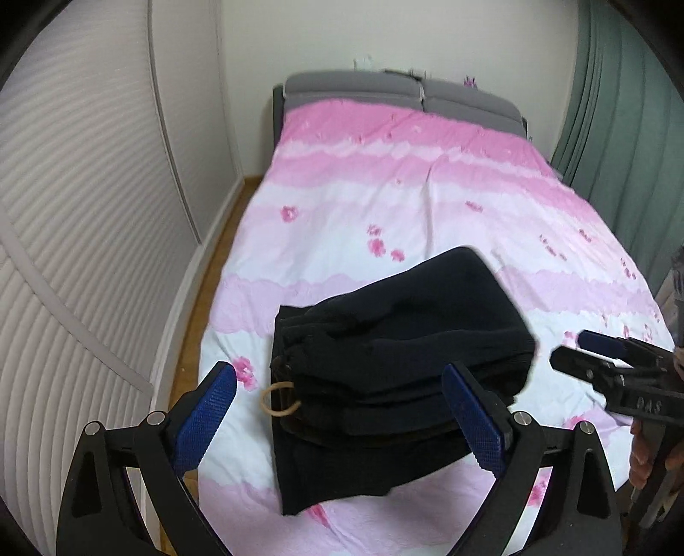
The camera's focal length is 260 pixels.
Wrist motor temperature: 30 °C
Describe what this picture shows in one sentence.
A gripper with blue pads is held over a bed with pink and white floral bedding, where a piece of black fabric lies loosely folded, while part of another gripper and a hand show at the right.
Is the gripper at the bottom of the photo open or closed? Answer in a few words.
It is open.
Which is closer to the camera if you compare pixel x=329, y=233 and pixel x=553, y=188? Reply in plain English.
Looks like pixel x=329, y=233.
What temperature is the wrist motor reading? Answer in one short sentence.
The wrist motor is reading 30 °C.
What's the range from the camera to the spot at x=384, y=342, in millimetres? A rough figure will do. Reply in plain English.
About 208 millimeters from the camera.
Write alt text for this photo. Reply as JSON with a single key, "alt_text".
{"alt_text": "Black fabric lying on a bed with pink and white floral bedding, seen from above a gripper with blue pads"}
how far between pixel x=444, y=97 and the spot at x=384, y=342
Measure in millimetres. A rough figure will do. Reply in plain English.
They're about 1904 millimeters apart.
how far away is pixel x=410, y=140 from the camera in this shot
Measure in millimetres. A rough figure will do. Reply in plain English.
Roughly 1031 millimeters.
